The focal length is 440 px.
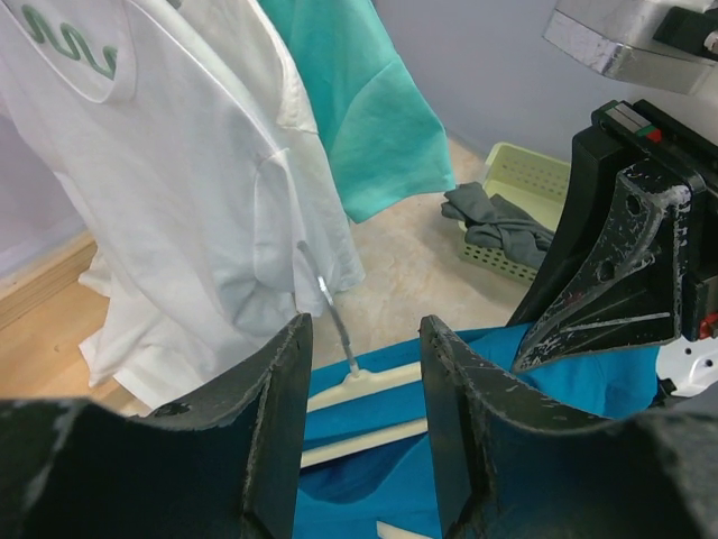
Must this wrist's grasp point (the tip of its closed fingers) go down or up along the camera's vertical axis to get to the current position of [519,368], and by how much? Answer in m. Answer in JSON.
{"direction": "down", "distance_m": 0.032}

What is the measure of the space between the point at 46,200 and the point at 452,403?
2.671ft

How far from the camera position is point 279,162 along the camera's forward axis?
0.913 feet

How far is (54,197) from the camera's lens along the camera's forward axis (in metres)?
0.698

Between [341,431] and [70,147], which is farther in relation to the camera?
[70,147]

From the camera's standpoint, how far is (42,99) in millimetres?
402

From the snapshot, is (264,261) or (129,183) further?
(129,183)

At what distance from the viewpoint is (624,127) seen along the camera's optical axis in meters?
0.169

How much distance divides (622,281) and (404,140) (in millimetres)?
256

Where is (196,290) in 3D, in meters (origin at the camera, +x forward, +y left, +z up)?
(0.535, 0.205, -0.024)

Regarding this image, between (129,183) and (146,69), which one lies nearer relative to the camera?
(146,69)

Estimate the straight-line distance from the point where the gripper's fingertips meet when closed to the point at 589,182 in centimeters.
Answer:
11.1

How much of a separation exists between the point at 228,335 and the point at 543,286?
42.4 centimetres

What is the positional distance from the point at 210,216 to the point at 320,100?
15.0 cm

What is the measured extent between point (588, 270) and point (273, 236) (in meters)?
0.243

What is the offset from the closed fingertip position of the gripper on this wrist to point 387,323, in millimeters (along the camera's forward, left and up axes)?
(504, -33, -61)

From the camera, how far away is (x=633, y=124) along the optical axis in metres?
0.169

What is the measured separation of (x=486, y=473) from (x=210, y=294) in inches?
19.75

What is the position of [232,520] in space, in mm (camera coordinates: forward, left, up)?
(68, 21, -39)

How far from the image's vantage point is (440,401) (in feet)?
0.337

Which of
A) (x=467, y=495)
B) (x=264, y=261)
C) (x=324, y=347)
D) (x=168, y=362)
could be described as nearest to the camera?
(x=467, y=495)

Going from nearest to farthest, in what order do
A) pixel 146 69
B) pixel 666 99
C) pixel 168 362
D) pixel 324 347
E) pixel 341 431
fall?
pixel 666 99, pixel 341 431, pixel 146 69, pixel 168 362, pixel 324 347

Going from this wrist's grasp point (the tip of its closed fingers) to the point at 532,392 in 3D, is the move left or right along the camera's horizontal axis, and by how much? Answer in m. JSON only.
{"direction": "right", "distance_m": 0.031}

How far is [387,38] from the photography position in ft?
1.105

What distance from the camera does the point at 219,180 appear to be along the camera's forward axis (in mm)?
317

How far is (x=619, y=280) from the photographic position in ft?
0.575

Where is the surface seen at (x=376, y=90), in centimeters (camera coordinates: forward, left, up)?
(35.4, -0.9, 14.6)
